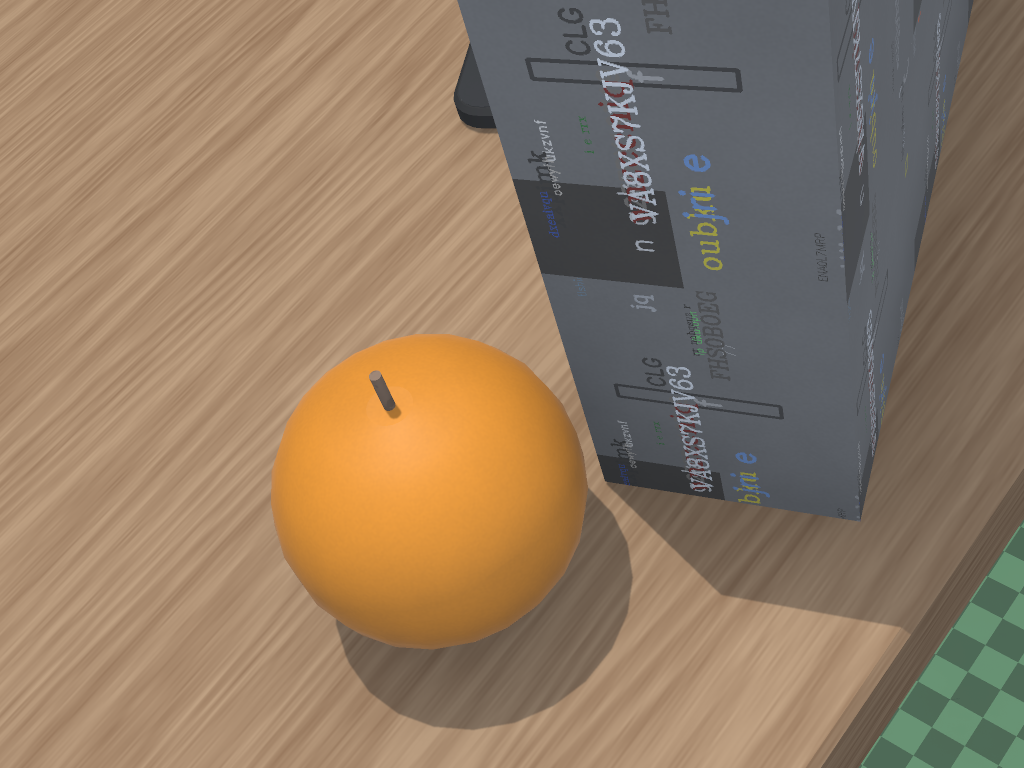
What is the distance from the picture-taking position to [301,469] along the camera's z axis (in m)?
0.298

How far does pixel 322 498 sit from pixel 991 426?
153 millimetres

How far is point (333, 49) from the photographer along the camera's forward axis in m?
0.470

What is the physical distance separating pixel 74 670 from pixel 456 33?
0.227 m

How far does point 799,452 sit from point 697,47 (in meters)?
0.111

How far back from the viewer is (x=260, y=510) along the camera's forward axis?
1.200ft

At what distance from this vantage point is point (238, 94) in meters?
0.466

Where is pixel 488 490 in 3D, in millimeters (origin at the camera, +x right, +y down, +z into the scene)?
(-5, 21, 289)

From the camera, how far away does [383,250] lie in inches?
16.17

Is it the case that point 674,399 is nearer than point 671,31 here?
No

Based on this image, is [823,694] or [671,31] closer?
[671,31]

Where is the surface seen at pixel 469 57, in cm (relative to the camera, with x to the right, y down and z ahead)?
(-1.3, -9.7, 44.0)

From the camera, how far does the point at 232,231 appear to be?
42.9 centimetres

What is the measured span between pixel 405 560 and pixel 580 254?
6.9 cm

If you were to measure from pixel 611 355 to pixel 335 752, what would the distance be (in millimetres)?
106

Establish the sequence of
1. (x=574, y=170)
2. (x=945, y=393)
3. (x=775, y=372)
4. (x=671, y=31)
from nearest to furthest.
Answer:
(x=671, y=31)
(x=574, y=170)
(x=775, y=372)
(x=945, y=393)

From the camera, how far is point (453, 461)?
0.288m

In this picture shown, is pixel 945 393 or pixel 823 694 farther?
pixel 945 393

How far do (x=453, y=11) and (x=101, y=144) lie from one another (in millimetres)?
119

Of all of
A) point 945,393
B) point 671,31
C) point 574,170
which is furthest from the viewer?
point 945,393

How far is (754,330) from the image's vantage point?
28.3 centimetres

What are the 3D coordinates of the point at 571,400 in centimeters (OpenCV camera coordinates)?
(1.5, 0.4, 36.5)

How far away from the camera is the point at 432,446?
289 mm
